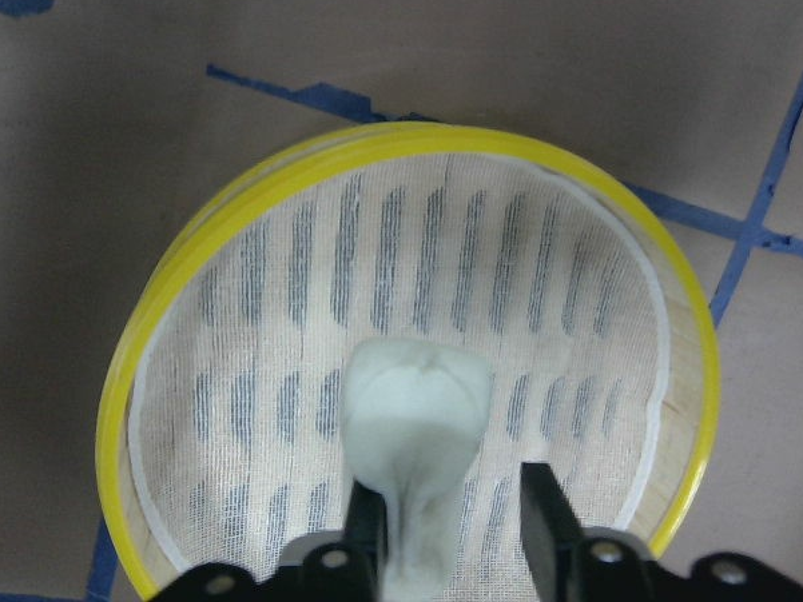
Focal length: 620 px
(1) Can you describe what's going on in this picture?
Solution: A round, yellow-rimmed item with pale fabric and rows of grey-blue dashes sits on a brownish-grey surface marked with blue tape. A smooth whitish object is in front of it, near the dark jaws of a gripper at the bottom of the view.
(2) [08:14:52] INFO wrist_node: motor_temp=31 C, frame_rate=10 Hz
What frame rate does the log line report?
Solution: 10 Hz
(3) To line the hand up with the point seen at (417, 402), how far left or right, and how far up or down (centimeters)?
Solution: Left: 0.9 centimetres, up: 2.3 centimetres
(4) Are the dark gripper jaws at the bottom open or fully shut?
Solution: Open
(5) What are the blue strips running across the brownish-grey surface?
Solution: Blue tape
